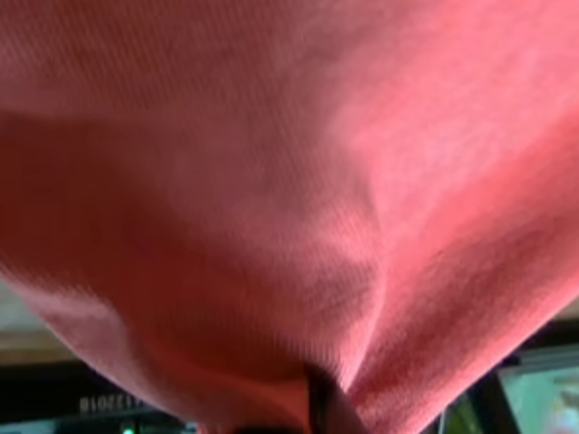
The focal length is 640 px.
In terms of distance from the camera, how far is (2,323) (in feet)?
0.885

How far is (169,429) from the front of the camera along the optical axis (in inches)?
13.00

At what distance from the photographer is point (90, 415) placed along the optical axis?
1.002ft

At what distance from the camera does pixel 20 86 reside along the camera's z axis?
0.403 ft

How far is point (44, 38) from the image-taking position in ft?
0.390

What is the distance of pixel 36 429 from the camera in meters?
0.306

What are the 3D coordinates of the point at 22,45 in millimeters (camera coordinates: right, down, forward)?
(-50, -32, 119)

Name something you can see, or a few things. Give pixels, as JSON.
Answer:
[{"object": "red cloth", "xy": [323, 102]}]

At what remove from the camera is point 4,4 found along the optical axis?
11.5 cm

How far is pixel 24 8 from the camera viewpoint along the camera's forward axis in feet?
0.380
